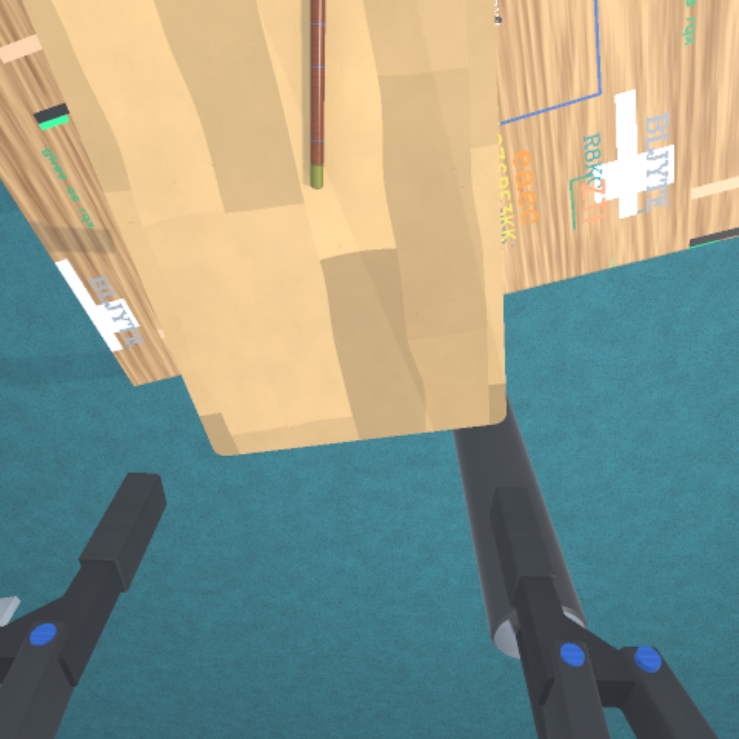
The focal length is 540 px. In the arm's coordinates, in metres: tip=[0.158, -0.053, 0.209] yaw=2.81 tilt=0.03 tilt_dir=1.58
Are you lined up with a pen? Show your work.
Pen: pixel (316, 90)
Where the gripper would land: (352, 242)
Gap right in the picture ≈ -0.019 m
Gap up in the picture ≈ 0.080 m
Picture right, in the arm's axes = (cos(yaw), sin(yaw)) = (cos(2.81), sin(2.81)) = (-0.946, 0.326)
Picture up, in the arm's axes = (-sin(yaw), cos(yaw)) = (-0.326, -0.946)
Move = gap right * picture right + gap up * picture up = -0.019 * (-0.946, 0.326) + 0.080 * (-0.326, -0.946) = (-0.008, -0.082) m
New position = tip + move = (0.158, -0.053) + (-0.008, -0.082) = (0.150, -0.135) m
Length of the move = sqrt((-0.008)^2 + (-0.082)^2) = 0.082 m
Lined up (within 0.02 m)? 0.082 >= 0.02, so no
